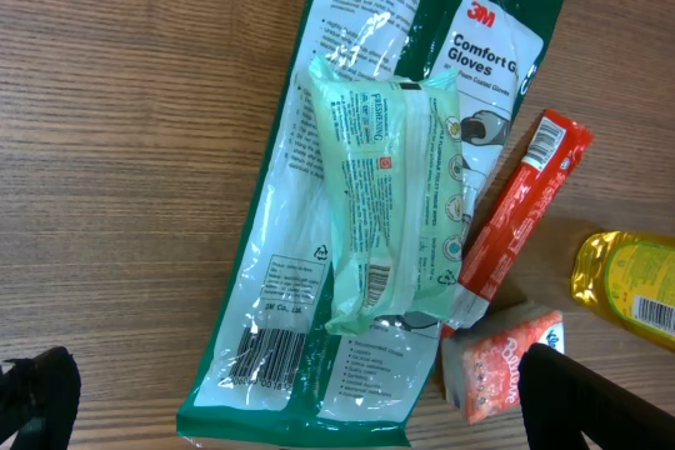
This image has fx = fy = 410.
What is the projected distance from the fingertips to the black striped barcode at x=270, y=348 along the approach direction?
about 8.8cm
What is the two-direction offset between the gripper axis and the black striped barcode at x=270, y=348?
left: 1.9cm, down: 7.5cm
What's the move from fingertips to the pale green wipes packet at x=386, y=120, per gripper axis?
right: 3.5cm, up: 3.5cm, forward: 11.0cm
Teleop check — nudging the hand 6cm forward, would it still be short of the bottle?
yep
